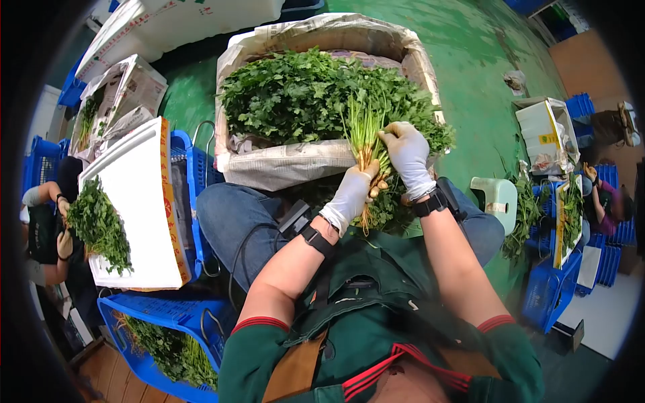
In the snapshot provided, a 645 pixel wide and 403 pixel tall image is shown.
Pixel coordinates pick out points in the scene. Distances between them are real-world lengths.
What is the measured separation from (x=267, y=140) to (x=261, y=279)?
1.096 feet

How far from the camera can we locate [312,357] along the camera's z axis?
0.16 m

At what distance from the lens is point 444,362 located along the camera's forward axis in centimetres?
13.8

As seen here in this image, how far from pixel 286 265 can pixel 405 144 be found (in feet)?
0.90

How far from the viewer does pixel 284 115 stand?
40.7 cm

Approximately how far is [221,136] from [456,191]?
27.17 inches

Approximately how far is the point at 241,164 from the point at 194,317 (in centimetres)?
44.8

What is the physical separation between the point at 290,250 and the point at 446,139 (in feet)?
1.43

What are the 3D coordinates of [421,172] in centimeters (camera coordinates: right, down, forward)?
(14.3, -5.9, 32.1)

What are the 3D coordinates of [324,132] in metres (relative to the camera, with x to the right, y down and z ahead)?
(-0.027, -0.175, 0.456)

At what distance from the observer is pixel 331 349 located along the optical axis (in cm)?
17.4

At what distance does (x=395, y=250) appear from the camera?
0.50 metres

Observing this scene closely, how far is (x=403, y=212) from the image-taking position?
2.472 ft

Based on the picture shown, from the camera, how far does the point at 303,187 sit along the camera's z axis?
0.69 metres

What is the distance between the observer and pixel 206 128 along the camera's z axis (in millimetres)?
746

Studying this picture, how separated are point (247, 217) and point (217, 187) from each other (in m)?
0.08

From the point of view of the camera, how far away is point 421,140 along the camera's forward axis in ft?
1.07

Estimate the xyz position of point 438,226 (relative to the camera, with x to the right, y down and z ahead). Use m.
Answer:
(0.166, 0.029, 0.306)
